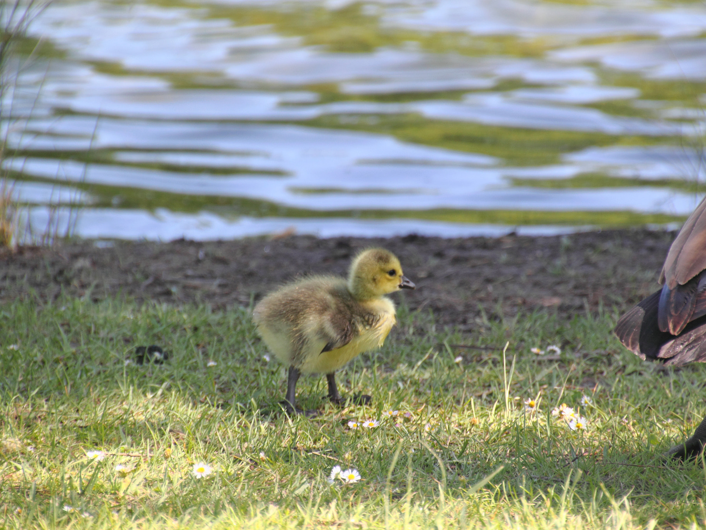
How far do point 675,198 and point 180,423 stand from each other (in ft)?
47.5

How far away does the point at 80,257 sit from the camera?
13263 mm

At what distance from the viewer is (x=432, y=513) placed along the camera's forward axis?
6.12m

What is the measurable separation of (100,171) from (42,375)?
14.5 m

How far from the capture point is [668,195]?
21.1m

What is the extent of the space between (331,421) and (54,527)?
2.57 m

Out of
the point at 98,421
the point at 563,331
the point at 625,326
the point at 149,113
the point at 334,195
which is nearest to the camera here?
the point at 625,326

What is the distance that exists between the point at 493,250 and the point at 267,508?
8.79m

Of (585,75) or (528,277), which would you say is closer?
(528,277)

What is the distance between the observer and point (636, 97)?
92.2 ft

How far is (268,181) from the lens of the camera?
22.9 m

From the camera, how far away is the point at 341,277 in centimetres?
1009

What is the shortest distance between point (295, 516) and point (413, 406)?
2428mm

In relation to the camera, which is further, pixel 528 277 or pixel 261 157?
pixel 261 157

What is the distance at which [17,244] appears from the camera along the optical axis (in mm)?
13612

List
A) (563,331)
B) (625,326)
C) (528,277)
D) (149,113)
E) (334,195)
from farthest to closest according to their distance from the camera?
(149,113) → (334,195) → (528,277) → (563,331) → (625,326)

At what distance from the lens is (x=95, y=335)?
32.9 feet

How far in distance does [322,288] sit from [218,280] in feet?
13.3

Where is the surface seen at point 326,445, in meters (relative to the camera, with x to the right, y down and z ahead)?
(-0.12, 0.83, 7.51)

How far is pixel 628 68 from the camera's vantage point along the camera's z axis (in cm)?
3184

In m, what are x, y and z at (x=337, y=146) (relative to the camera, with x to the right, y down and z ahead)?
(-0.24, -1.85, 25.46)

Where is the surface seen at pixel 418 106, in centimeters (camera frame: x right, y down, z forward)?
(113, -271, 2812)

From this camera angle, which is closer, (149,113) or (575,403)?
(575,403)
